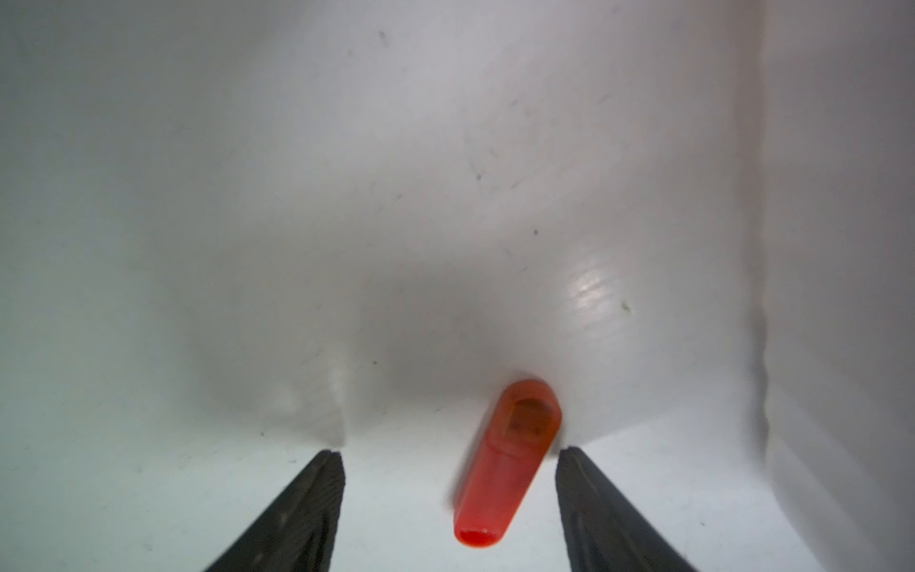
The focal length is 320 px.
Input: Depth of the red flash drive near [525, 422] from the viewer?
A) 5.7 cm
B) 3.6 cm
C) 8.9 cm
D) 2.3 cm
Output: C
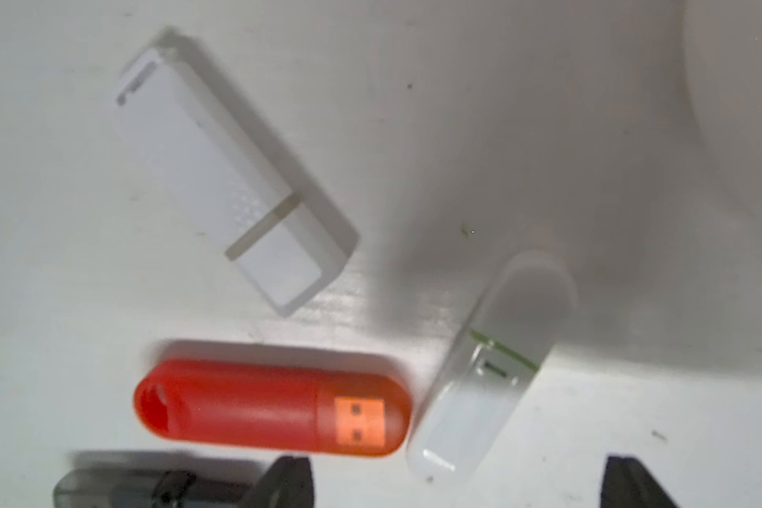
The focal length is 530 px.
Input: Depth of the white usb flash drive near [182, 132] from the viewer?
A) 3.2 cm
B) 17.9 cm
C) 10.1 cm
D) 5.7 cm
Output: C
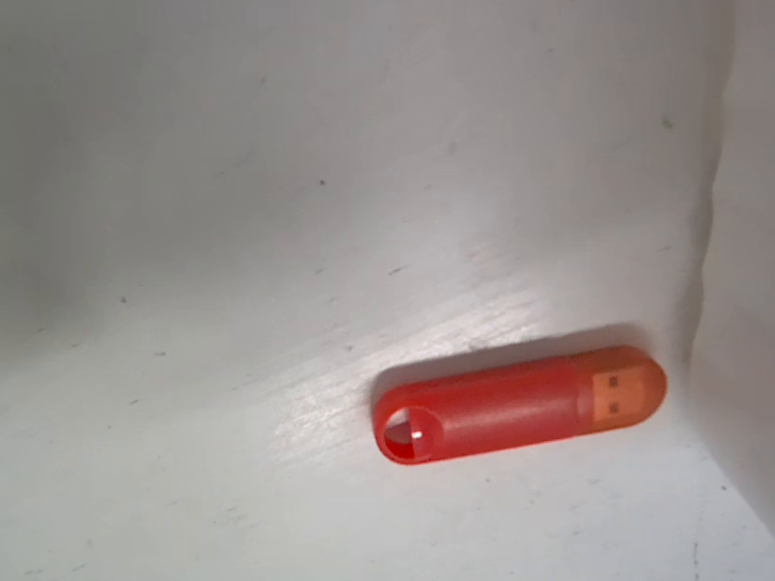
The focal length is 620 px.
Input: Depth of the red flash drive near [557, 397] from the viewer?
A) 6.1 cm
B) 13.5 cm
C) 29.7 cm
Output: B
